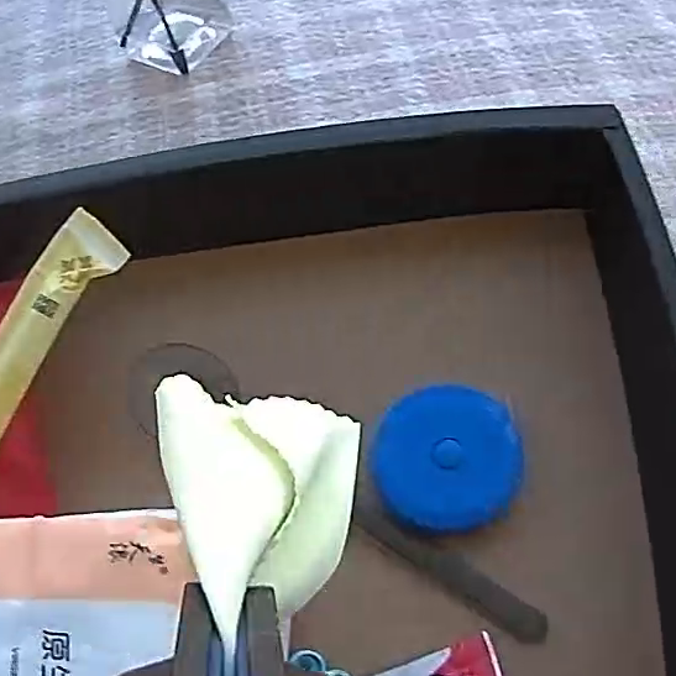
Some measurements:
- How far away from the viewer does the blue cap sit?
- 9.3 inches
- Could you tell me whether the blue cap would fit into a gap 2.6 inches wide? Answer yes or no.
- Yes
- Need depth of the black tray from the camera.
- 9.9 inches
